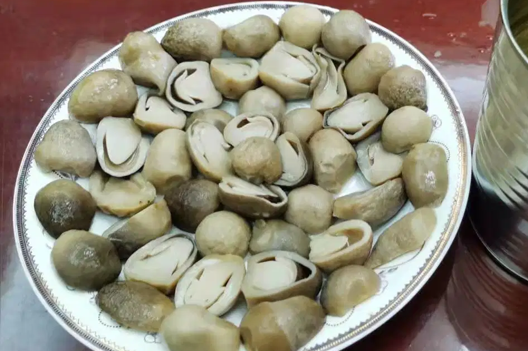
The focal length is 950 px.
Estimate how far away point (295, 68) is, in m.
0.66
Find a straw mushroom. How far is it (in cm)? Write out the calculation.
Location: (281, 327)
Endpoints: (243, 340), (324, 311)
Apparent span = sqrt((324 - 243)**2 + (340 - 311)**2) = 86 px
Physical span ~ 4.7 cm
Distance = focal length * physical span / apparent span = 950 * 4.7 / 86 = 51.9 cm
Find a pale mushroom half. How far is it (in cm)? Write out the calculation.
Location: (279, 277)
Endpoints: (243, 281), (320, 273)
Apparent span = sqrt((320 - 243)**2 + (281 - 273)**2) = 77 px
Physical span ~ 4.4 cm
Distance = focal length * physical span / apparent span = 950 * 4.4 / 77 = 54.3 cm
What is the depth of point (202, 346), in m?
0.52
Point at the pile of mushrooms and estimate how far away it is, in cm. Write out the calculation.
Location: (243, 178)
Endpoints: (53, 245), (429, 117)
Apparent span = sqrt((429 - 53)**2 + (245 - 117)**2) = 397 px
Physical span ~ 24.6 cm
Distance = focal length * physical span / apparent span = 950 * 24.6 / 397 = 58.9 cm
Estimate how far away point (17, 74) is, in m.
0.72
